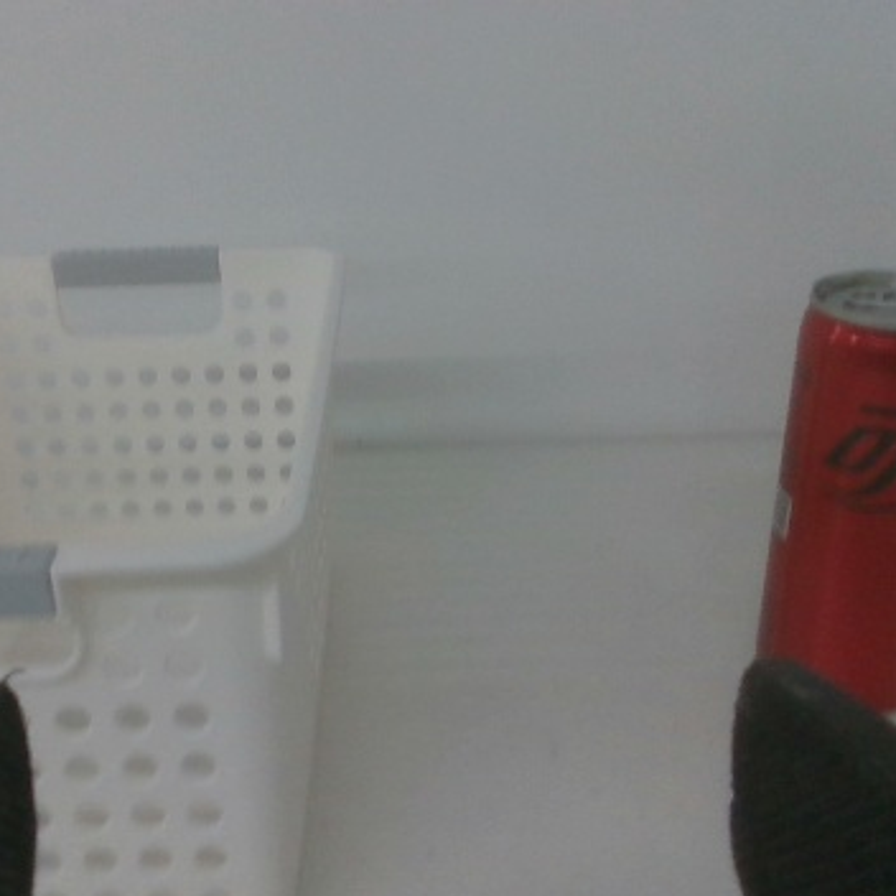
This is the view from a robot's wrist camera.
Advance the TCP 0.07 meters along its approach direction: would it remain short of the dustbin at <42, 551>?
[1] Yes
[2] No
1
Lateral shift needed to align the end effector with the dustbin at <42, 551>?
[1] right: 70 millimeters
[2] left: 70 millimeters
2
